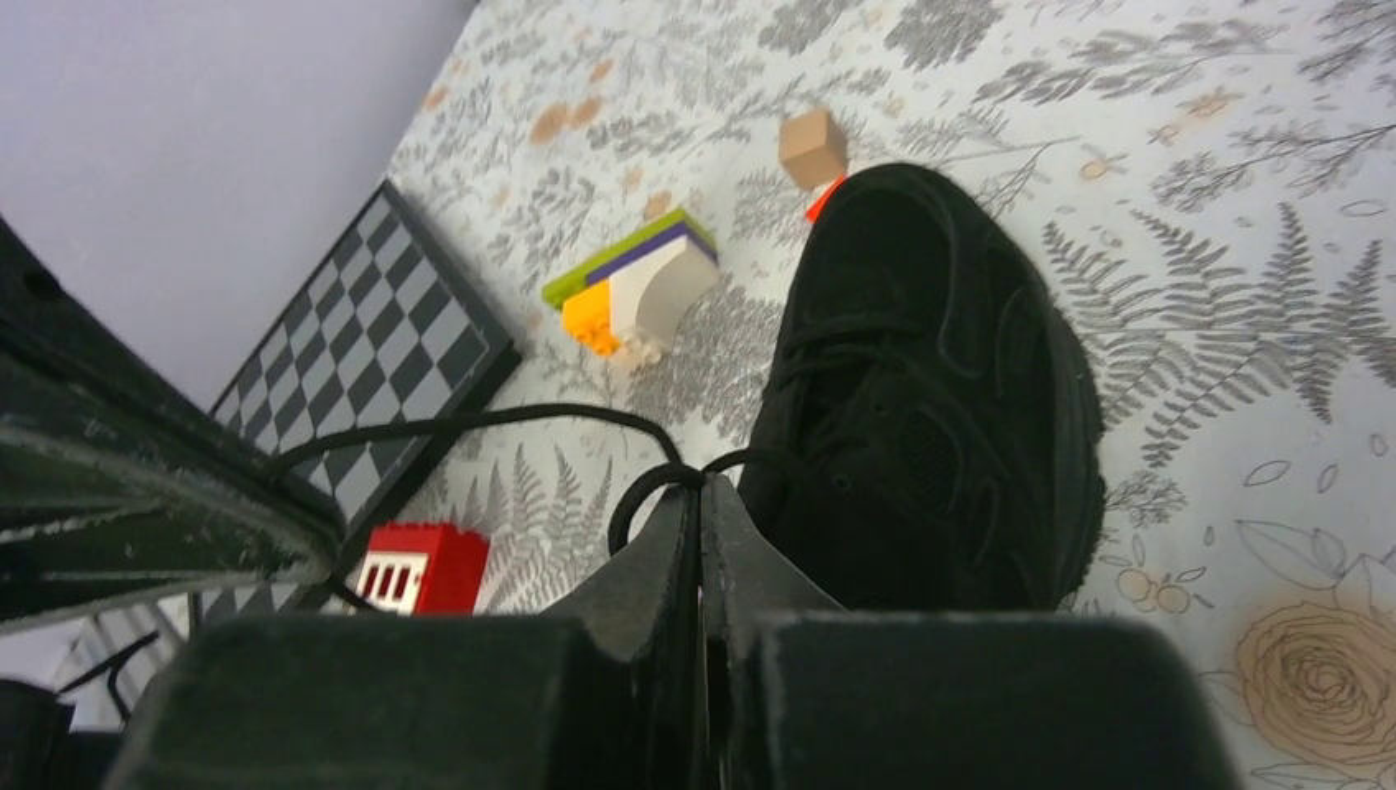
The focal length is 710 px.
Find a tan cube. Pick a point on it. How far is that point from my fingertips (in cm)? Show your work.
Where the fingertips would meet: at (700, 490), depth ≈ 14.9 cm
Tan cube: at (812, 135), depth ≈ 33.7 cm
Ahead = object depth - fingertip depth = 33.7 - 14.9 = 18.8 cm
Right of the fingertips ≈ 5.2 cm
Down from the fingertips ≈ -14.5 cm
Total distance = sqrt(ahead^2 + right^2 + down^2) = sqrt(18.8^2 + 5.2^2 + (-14.5)^2) = 24.3 cm
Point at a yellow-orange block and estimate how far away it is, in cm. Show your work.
Position in the image: (588, 305)
Edges: (583, 289), (594, 351)
Apparent size = sqrt((594 - 583)^2 + (351 - 289)^2) = 63 px
True size ≈ 3.3 cm
Distance = focal length * true size / apparent size = 710 * 3.3 / 63 = 37.2 cm
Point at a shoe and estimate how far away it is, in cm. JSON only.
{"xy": [932, 407], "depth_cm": 19.6}
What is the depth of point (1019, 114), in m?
0.31
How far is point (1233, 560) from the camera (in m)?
0.20
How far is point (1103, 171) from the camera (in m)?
0.27
